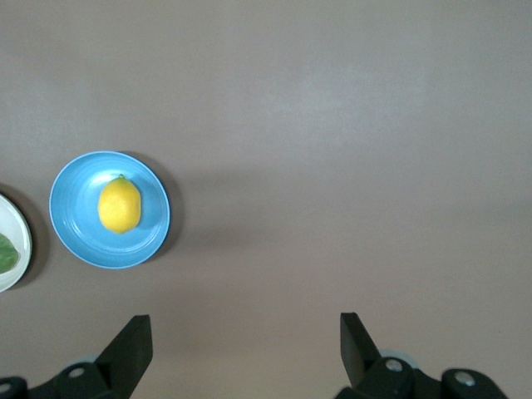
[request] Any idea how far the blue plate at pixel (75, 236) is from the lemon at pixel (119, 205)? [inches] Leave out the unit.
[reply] 5
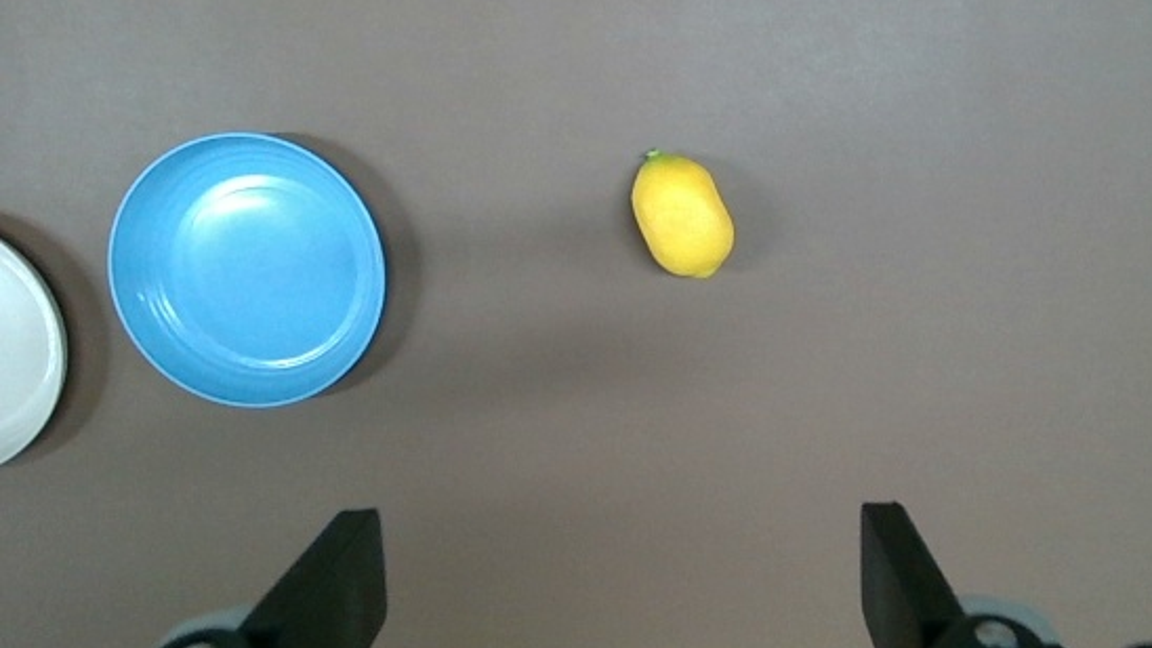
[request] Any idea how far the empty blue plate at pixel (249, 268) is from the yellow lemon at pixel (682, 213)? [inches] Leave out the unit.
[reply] 13
